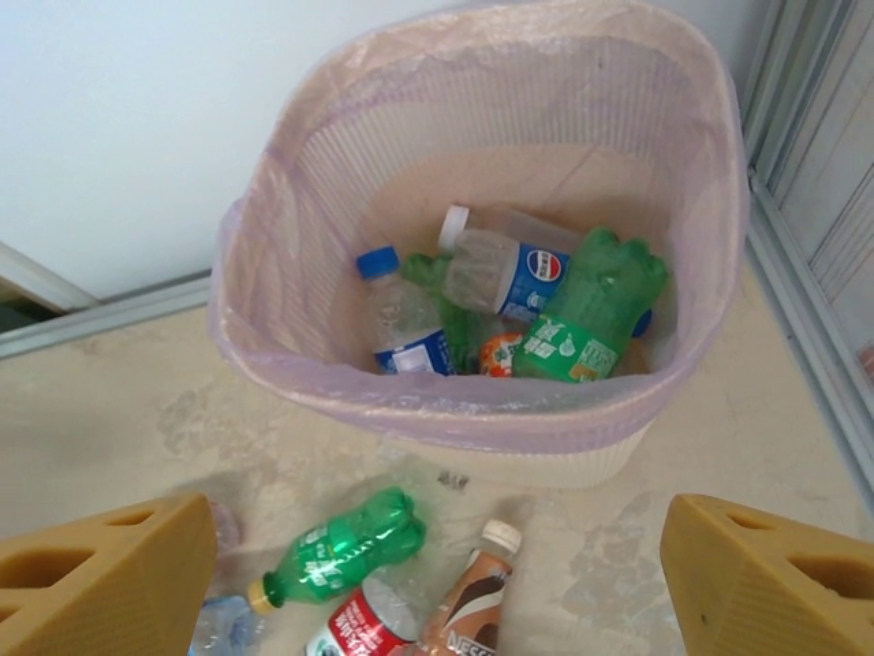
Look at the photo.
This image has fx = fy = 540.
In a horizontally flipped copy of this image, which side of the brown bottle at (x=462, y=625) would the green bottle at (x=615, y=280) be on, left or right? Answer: left
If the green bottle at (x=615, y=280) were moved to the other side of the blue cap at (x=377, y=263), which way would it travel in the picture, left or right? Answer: left
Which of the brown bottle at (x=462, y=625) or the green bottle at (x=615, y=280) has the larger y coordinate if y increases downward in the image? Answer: the brown bottle
